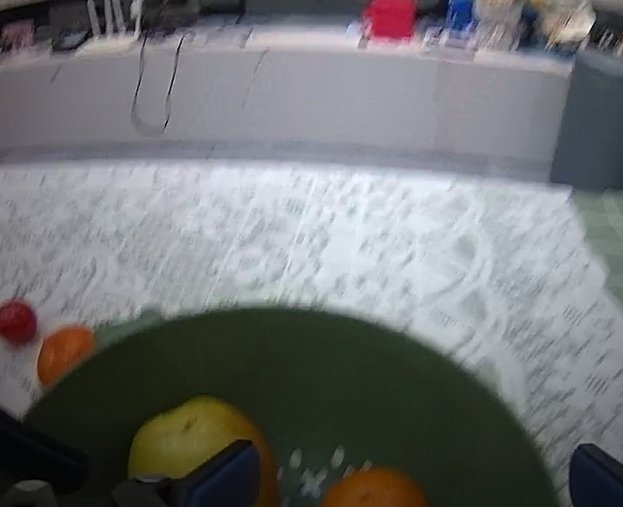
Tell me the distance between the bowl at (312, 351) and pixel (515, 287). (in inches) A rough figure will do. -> about 8 in
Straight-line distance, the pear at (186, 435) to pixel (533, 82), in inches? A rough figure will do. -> about 58 in
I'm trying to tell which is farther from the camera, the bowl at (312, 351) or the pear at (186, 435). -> the bowl
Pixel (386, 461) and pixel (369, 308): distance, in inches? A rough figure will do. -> about 5 in
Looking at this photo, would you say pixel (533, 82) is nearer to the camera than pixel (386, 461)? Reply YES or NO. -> NO
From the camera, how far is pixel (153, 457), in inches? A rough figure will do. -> about 8 in
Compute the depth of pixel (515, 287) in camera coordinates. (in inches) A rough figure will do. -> about 15 in
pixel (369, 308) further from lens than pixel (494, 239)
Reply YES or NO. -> NO
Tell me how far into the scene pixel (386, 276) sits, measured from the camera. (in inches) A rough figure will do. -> about 16 in
